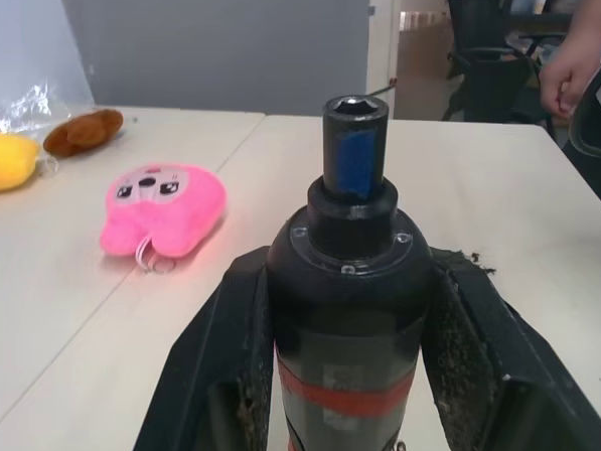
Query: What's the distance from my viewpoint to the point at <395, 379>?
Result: Approximately 8cm
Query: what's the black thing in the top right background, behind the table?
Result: a chair
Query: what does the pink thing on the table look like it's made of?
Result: soft plush fabric
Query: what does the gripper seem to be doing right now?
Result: holding a dark tool upright
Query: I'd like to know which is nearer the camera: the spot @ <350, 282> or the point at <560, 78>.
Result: The spot @ <350, 282>
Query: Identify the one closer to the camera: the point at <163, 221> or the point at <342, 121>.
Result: The point at <342, 121>
